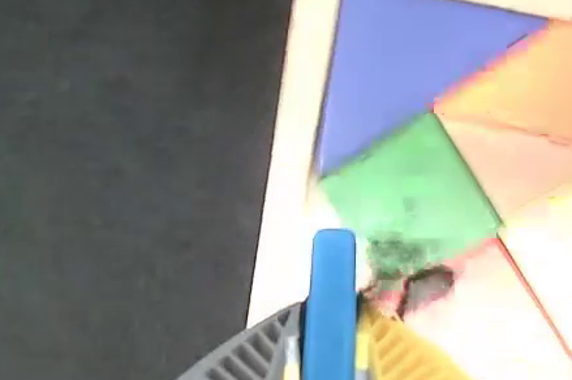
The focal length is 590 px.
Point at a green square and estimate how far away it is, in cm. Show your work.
Location: (408, 195)
Opposite edges: (375, 145), (444, 258)
Apparent size = sqrt((444 - 375)^2 + (258 - 145)^2) = 132 px
True size ≈ 3.5 cm
Distance = focal length * true size / apparent size = 590 * 3.5 / 132 = 15.6 cm
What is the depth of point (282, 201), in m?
0.156
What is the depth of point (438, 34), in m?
0.138
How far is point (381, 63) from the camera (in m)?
0.142
